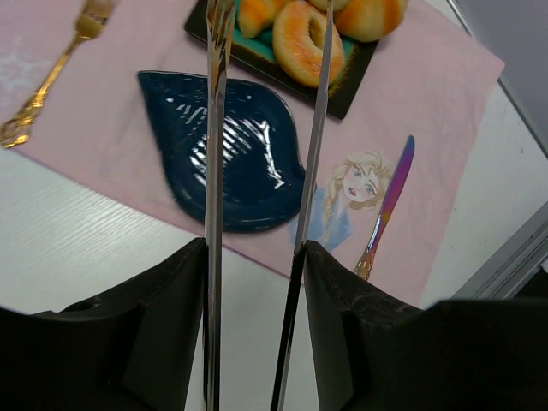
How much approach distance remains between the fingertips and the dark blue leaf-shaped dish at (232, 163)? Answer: Close to 180 mm.
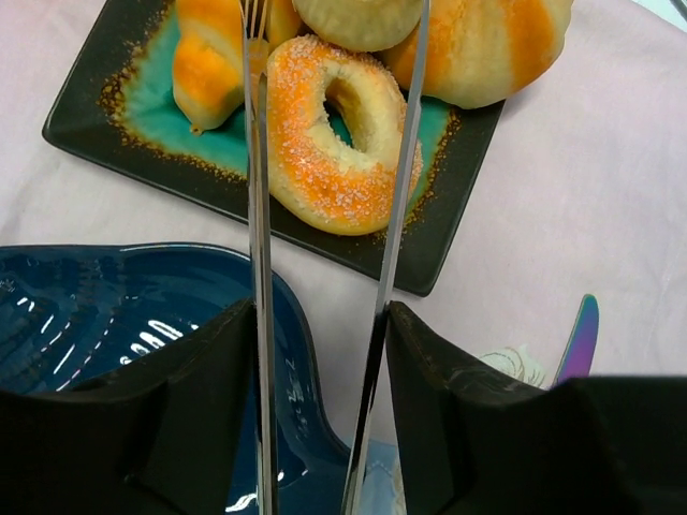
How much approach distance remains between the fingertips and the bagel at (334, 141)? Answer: Close to 81 mm.
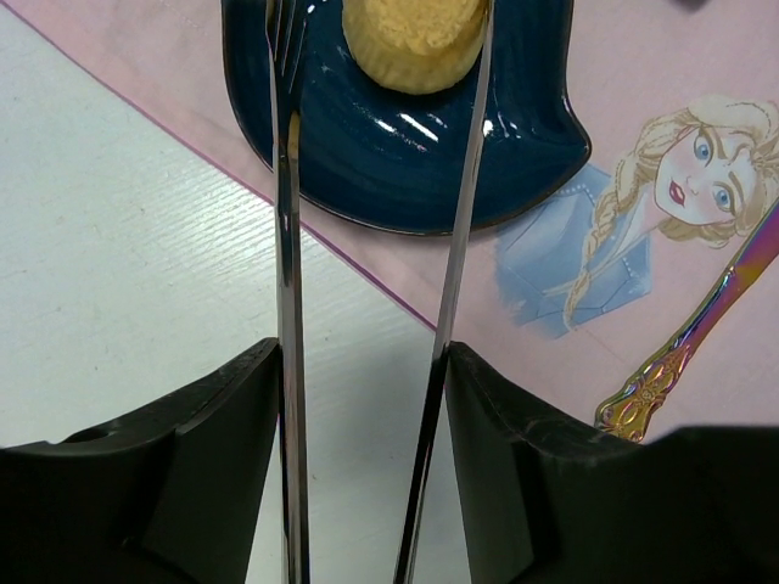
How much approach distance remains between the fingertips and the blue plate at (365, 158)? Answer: Close to 93 mm.
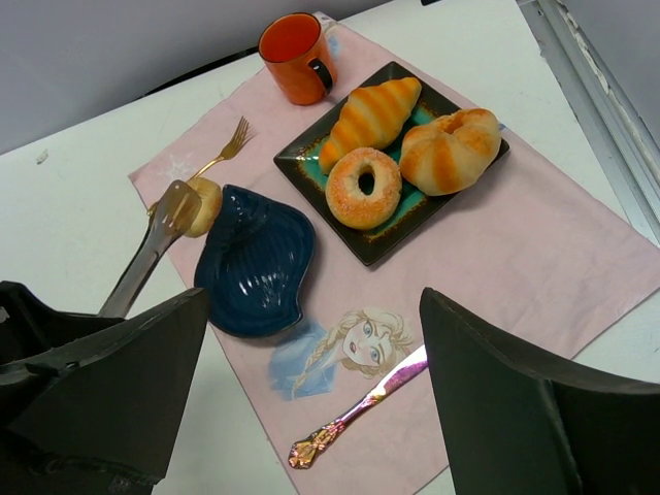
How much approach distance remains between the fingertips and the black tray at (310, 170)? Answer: Close to 326 mm.
